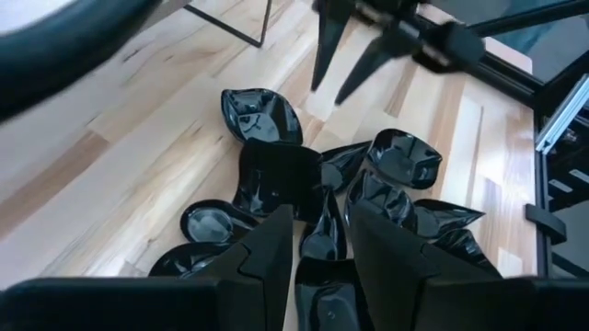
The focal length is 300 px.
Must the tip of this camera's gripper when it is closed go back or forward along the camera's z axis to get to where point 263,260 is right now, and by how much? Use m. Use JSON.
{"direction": "back", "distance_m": 0.044}

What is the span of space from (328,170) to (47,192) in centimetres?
27.3

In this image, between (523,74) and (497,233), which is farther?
(523,74)

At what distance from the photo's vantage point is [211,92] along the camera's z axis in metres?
0.38

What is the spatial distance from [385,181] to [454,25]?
0.568 feet

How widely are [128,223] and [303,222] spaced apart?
165 millimetres

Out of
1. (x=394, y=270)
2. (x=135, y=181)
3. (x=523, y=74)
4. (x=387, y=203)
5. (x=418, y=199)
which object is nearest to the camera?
(x=394, y=270)

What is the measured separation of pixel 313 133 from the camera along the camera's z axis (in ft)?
1.26

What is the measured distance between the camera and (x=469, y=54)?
0.24 m

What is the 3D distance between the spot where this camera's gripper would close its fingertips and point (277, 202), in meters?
0.19

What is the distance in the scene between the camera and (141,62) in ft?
1.23

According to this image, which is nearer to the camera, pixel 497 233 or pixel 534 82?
pixel 497 233

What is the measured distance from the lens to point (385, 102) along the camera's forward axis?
1.490 ft

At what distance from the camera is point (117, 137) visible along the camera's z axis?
0.31 metres

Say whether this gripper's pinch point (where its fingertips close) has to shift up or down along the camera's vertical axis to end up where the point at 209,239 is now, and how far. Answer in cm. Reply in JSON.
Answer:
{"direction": "down", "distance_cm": 4.7}

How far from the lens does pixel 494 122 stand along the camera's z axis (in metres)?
0.50

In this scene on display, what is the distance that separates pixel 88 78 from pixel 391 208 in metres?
0.37

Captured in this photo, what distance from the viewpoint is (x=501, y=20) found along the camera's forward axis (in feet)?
1.58

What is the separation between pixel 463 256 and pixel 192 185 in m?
0.30

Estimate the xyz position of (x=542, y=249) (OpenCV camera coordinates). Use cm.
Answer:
(32.0, 10.6, 38.3)

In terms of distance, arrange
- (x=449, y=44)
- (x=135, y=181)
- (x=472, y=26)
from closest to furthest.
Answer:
(x=449, y=44) < (x=135, y=181) < (x=472, y=26)

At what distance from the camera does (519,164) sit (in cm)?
46.1

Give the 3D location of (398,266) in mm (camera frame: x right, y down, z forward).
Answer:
(23, 22, 68)

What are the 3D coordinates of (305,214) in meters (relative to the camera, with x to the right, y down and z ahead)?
(0.009, 0.047, 0.301)

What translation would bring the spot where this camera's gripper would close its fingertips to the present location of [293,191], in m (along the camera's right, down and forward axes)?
(-0.014, 0.005, 0.196)

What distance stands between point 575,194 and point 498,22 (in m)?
0.41

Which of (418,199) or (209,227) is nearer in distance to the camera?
(209,227)
